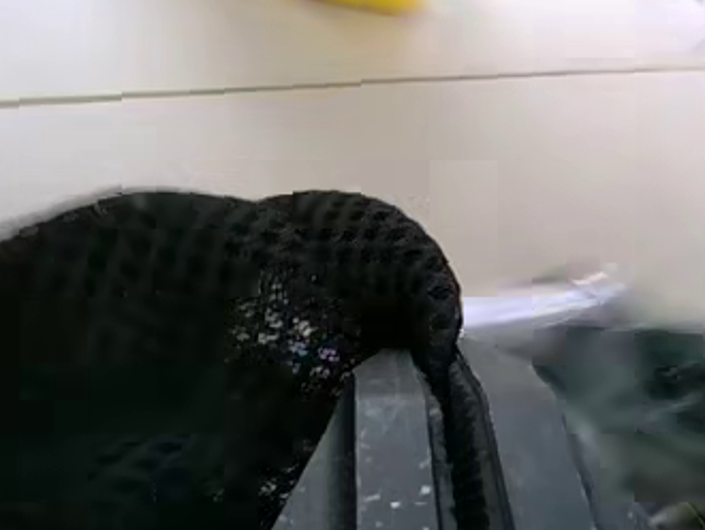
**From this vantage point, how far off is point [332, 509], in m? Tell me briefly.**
Depth: 0.063 m.

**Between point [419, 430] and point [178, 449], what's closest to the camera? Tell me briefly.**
It looks like point [419, 430] is nearer.

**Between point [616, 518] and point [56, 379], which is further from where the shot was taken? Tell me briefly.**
That's point [56, 379].

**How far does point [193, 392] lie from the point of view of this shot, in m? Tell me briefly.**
Its depth is about 0.096 m.

